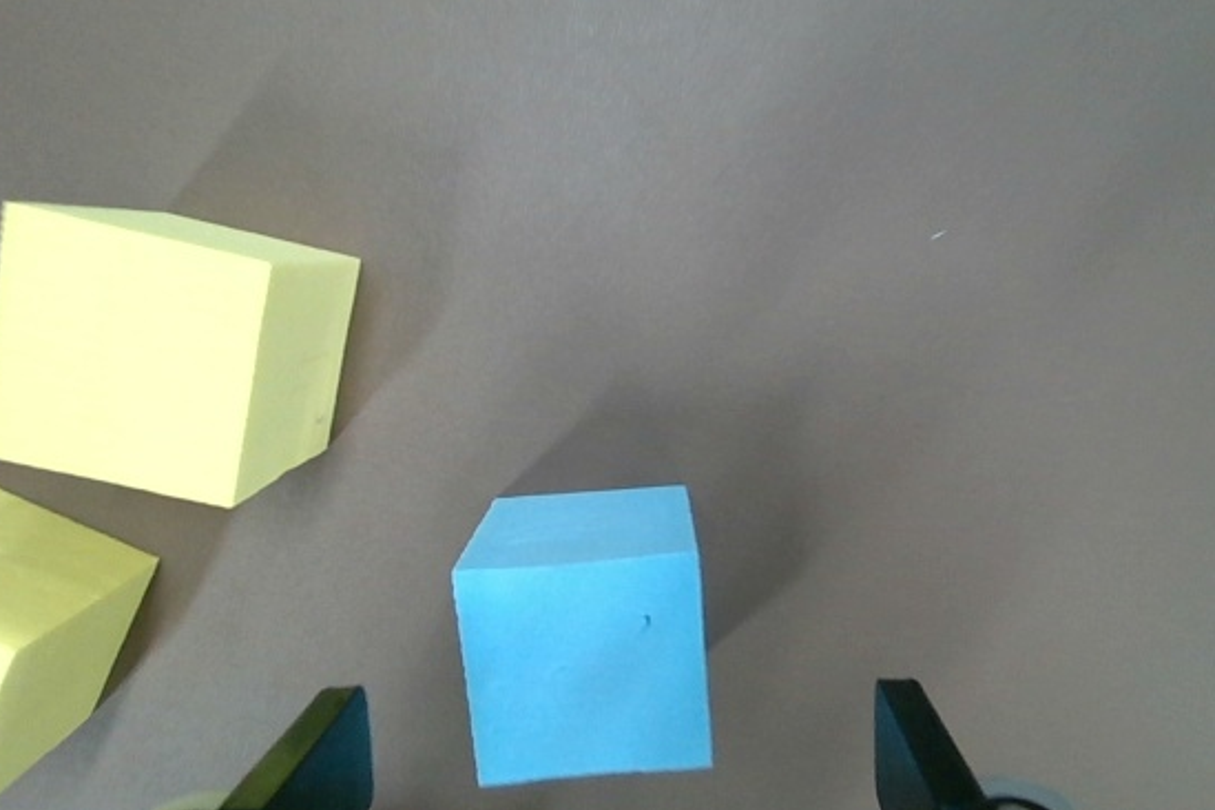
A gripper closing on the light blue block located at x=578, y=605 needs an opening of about 2.3 inches.
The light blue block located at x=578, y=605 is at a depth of 8.3 inches.
